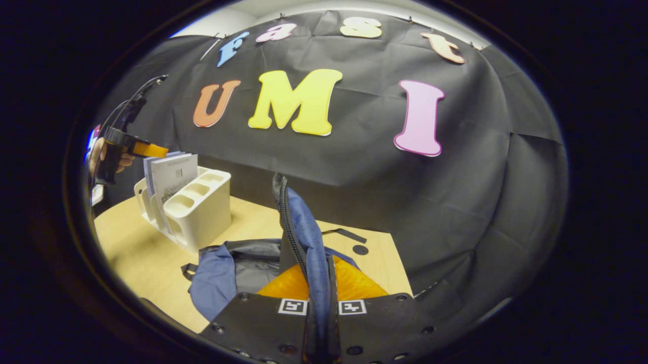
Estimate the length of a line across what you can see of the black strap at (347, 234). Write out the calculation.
Real size ≈ 14.7 cm
Edge pixels: (327, 230), (366, 238)
Size in pixels = √((366 - 327)² + (238 - 230)²) = 40 px
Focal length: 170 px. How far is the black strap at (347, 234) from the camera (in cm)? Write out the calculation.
Depth = focal length · real size / size in pixels = 170 · 14.7 / 40 = 62.5 cm
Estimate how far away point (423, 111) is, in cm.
38.7
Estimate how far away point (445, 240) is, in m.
0.502
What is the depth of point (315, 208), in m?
0.623
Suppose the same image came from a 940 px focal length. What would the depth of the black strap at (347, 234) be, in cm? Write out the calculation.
Depth = focal length · real size / size in pixels = 940 · 14.7 / 40 = 345.4 cm
